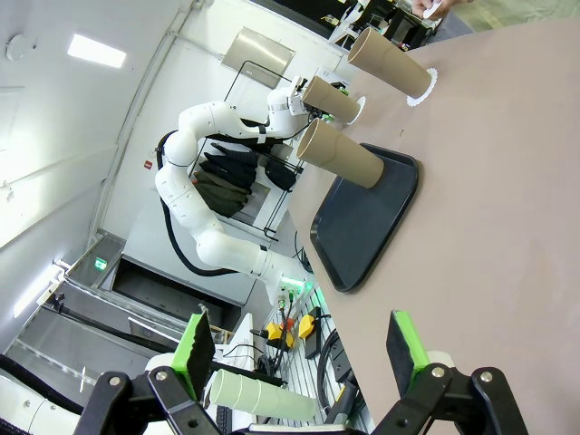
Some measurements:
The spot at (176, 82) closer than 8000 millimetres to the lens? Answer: Yes
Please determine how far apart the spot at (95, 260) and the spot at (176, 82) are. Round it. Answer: 264 centimetres
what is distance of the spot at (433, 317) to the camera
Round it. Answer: 35 centimetres
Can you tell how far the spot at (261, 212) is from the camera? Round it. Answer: 463 centimetres
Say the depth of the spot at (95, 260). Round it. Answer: 398 centimetres
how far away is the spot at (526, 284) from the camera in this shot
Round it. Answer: 25 centimetres
